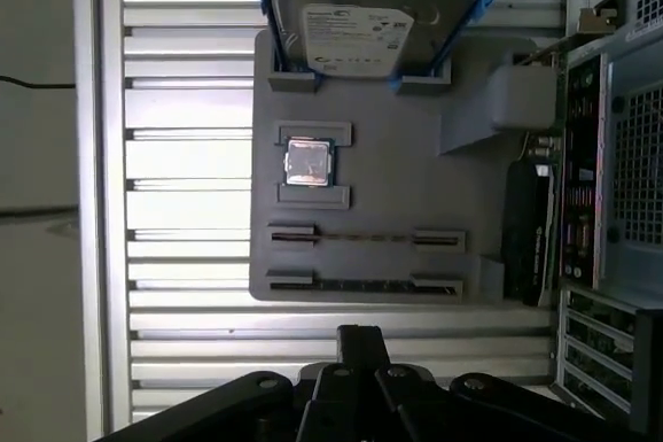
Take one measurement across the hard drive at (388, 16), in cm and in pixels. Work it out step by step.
True span ≈ 9.7 cm
Edges: (275, 16), (462, 16)
Span in pixels = 462 - 275 = 187 px
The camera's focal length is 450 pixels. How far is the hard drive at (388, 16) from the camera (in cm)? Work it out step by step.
Depth = focal length × true span / span in pixels = 450 × 9.7 / 187 = 23.3 cm
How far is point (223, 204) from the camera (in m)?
0.353
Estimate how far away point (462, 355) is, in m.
0.359
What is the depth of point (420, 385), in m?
0.108
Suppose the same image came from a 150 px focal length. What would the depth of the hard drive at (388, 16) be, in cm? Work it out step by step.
Depth = focal length × true span / span in pixels = 150 × 9.7 / 187 = 7.8 cm
